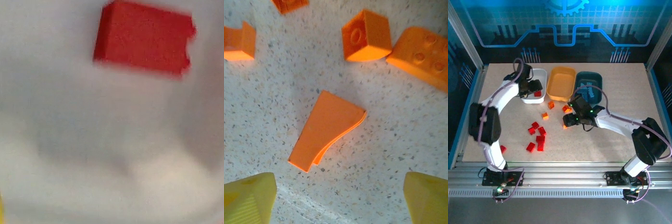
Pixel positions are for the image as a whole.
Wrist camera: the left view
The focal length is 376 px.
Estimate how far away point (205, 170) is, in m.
0.173
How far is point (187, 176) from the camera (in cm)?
18.1
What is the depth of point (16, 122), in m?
0.186
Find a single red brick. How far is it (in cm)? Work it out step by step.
Location: (143, 37)
Endpoints: (139, 71), (152, 5)
Apparent span = √((152 - 139)² + (71 - 5)²) = 67 px
Physical span ≈ 3.1 cm
Distance from the camera = focal length × physical span / apparent span = 376 × 3.1 / 67 = 17.4 cm
